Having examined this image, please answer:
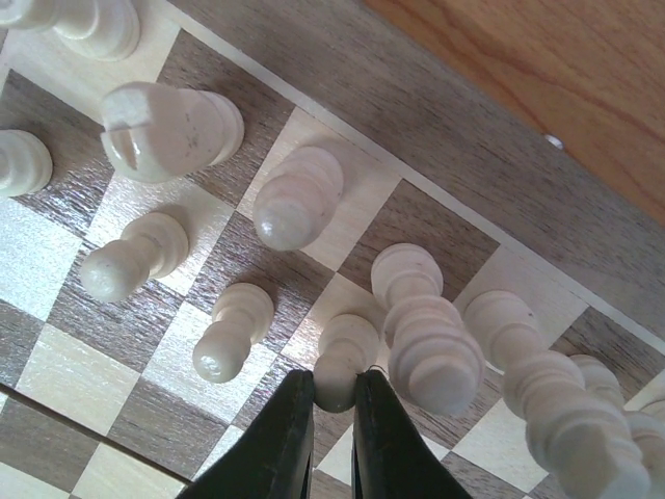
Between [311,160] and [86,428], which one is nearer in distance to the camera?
[311,160]

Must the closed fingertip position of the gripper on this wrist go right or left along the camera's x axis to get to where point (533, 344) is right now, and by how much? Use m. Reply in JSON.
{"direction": "right", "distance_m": 0.042}

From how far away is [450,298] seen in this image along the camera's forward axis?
10.9 cm

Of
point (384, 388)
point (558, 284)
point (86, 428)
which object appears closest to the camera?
point (384, 388)

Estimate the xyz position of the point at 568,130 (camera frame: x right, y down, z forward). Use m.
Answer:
(0.068, -0.034, 0.117)

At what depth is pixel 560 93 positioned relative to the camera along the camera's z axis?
0.374ft

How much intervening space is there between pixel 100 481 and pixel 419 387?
0.129 m

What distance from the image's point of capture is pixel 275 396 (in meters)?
0.080

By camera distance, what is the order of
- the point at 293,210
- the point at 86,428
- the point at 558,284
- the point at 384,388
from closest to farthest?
the point at 293,210
the point at 384,388
the point at 558,284
the point at 86,428

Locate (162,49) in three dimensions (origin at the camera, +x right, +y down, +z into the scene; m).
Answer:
(-0.039, -0.046, 0.092)

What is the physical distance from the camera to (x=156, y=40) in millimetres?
92

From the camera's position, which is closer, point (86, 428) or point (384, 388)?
point (384, 388)

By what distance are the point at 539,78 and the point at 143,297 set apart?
0.126 meters

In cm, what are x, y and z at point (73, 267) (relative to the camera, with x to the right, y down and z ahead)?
(-7.1, 0.5, 11.0)

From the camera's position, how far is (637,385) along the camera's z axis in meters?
0.115

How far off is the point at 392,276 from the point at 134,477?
0.112 m

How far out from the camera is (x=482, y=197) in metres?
0.100

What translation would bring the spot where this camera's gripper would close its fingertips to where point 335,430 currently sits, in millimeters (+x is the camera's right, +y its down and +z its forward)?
(0, 22, 28)

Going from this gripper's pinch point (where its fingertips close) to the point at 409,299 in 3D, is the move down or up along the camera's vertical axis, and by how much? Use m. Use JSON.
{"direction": "up", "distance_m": 0.024}

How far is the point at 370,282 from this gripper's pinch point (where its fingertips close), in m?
0.029

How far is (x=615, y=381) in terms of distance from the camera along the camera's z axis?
105 mm

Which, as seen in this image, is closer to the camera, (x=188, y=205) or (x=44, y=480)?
(x=188, y=205)

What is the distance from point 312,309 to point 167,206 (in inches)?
1.82

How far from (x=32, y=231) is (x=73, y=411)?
0.190ft

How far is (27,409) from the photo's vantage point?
12.6cm

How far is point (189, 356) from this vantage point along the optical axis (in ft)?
0.385

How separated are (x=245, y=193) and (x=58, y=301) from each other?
0.209ft
